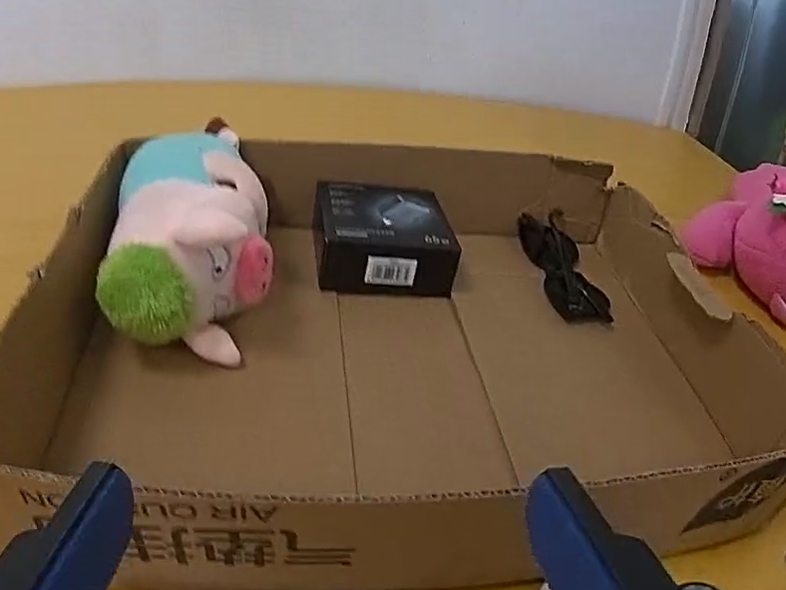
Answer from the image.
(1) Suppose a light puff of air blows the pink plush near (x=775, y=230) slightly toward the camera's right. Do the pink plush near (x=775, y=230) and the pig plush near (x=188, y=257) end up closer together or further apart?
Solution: Further apart
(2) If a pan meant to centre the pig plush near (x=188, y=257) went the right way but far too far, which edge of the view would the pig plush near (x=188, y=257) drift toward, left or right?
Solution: Right
